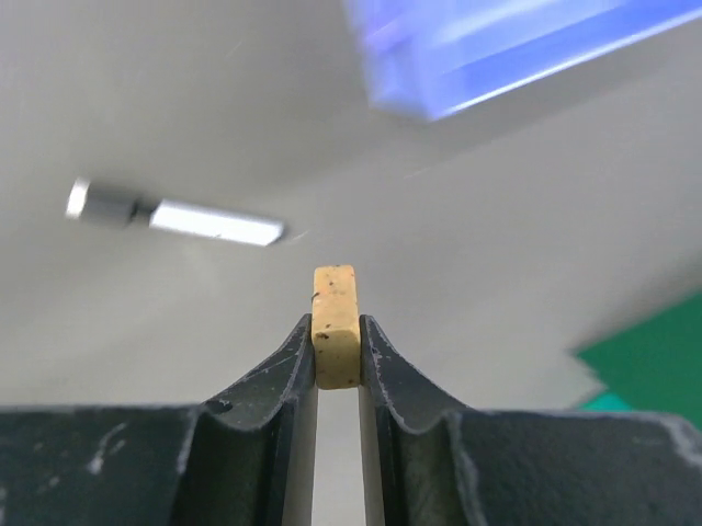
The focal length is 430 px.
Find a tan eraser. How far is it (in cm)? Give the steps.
Position in the image: (335, 304)
Opposite edges: (311, 328), (358, 326)
Size in the image = √((358 − 311)² + (328 − 326)²) = 47 px
True size ≈ 1.4 cm
Distance from the camera = focal length × true size / size in the image = 430 × 1.4 / 47 = 12.8 cm
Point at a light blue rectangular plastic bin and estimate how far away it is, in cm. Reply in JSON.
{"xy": [440, 57], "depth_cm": 25.1}
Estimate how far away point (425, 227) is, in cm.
29.5
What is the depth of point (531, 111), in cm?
28.5
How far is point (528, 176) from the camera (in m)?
0.303
